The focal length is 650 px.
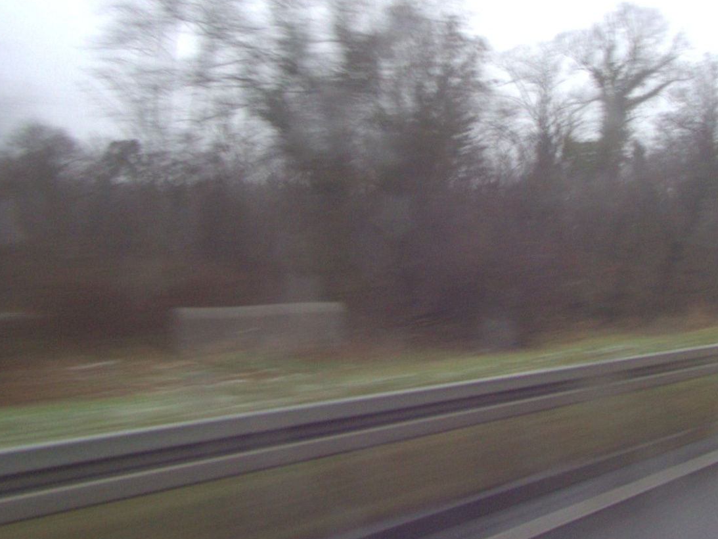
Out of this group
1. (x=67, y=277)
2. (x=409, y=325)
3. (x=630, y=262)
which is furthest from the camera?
(x=630, y=262)

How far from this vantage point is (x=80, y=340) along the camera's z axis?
16557mm

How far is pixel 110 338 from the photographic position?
1673 cm

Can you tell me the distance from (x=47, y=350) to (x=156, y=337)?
8.11 ft

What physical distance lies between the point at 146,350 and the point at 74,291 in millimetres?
2205

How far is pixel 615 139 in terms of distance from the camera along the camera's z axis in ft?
147

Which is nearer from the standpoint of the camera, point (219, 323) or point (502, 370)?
point (502, 370)

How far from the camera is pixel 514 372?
7.29 meters

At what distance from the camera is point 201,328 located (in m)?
18.5

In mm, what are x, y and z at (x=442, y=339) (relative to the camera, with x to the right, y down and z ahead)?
(2493, 1989, 19149)

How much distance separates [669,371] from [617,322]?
20.4 metres

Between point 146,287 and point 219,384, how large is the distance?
671cm

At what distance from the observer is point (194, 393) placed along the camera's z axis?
12416 mm

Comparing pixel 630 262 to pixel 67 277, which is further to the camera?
pixel 630 262

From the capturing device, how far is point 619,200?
932 inches

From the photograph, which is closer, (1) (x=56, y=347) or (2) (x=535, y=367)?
(2) (x=535, y=367)

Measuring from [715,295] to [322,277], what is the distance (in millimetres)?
21571

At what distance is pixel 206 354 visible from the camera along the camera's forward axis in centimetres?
1667

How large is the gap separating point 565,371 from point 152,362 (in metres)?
10.9

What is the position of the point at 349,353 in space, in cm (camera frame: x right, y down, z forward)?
(-22, 202, 1644)

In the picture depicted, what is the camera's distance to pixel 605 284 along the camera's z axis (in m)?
25.1

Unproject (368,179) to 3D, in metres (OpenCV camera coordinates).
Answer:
(0.29, -2.50, 18.91)

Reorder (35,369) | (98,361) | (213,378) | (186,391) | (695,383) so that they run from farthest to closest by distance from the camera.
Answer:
1. (98,361)
2. (35,369)
3. (213,378)
4. (186,391)
5. (695,383)
